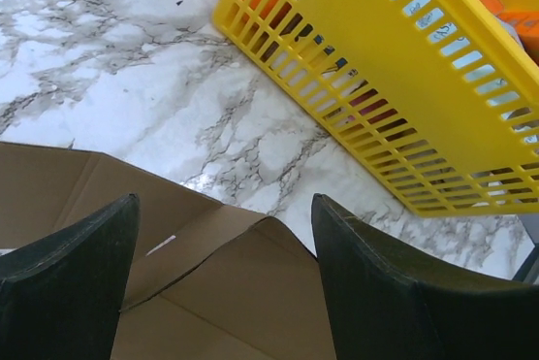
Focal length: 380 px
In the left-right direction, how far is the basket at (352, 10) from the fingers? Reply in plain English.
10 cm right, roughly.

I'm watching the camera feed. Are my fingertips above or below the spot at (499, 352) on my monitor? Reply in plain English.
The fingertips appear above the spot at (499, 352) in the frame.

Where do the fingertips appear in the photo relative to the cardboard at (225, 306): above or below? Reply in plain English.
The fingertips appear above the cardboard at (225, 306) in the photo.

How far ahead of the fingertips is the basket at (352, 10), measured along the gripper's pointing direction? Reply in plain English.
Still 23 cm.

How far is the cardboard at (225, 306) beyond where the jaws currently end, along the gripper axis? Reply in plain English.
4 cm.

